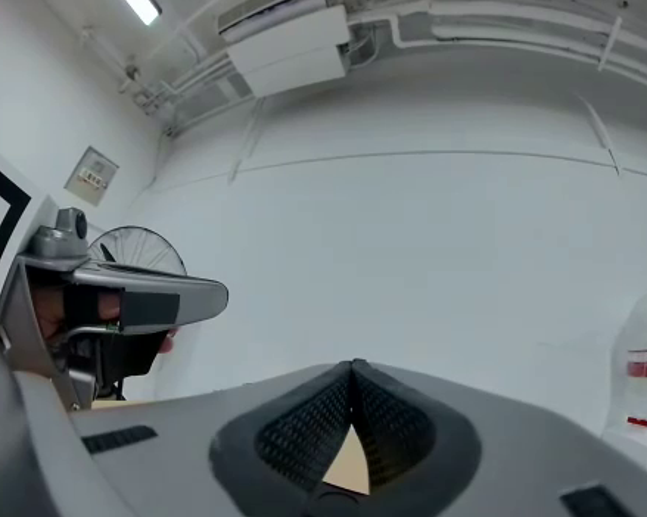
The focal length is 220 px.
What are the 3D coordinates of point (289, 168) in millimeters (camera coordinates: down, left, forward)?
(-592, 234, 1417)

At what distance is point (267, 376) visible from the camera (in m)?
0.969

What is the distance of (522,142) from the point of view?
828mm

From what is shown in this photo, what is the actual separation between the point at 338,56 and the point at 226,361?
200.8cm

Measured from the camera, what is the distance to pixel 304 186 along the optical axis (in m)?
1.299

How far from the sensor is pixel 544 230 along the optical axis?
2.198 ft

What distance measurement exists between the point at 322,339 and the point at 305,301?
7.55 inches

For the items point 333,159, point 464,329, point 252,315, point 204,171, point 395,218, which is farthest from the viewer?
point 204,171

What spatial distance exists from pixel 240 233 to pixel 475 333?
134.2 cm

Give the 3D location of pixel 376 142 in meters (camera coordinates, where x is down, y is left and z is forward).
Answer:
(-0.703, -0.306, 1.213)

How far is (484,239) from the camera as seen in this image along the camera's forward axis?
0.782 meters

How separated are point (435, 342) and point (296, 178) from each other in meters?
1.174

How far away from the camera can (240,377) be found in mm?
1023

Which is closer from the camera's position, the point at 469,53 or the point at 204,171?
the point at 469,53

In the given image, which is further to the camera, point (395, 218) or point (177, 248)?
point (177, 248)

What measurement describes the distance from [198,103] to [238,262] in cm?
218.9

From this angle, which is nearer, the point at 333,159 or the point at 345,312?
the point at 345,312

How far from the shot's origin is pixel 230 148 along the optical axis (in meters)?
1.854

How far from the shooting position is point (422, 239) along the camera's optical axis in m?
0.900

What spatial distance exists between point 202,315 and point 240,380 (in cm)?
109.2

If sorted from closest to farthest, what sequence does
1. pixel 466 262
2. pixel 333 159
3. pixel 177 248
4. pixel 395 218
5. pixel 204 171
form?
pixel 466 262 → pixel 395 218 → pixel 333 159 → pixel 177 248 → pixel 204 171

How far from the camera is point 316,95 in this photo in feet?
5.623

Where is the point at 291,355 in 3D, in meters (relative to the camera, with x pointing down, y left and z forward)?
(0.432, 0.150, 0.959)
